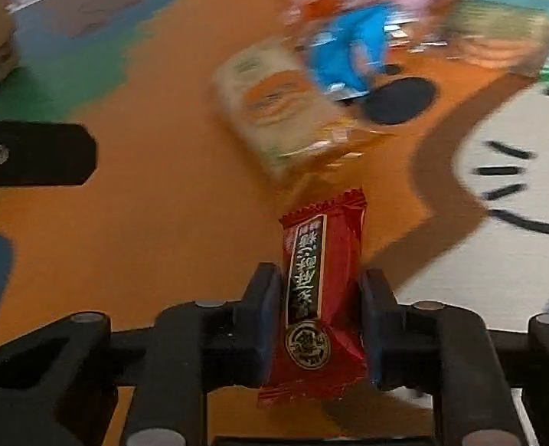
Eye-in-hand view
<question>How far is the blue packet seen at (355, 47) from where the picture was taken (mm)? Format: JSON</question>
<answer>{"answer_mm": 223}</answer>
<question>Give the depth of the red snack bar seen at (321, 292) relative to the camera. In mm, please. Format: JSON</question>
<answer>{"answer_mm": 125}</answer>
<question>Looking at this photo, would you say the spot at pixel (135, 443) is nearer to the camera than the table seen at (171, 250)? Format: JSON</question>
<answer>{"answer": true}</answer>
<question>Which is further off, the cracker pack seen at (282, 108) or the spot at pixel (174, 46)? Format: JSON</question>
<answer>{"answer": "spot at pixel (174, 46)"}</answer>
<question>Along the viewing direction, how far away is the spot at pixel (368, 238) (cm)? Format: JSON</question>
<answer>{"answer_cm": 19.4}</answer>
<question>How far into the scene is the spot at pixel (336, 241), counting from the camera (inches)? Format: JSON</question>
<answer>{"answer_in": 5.4}</answer>
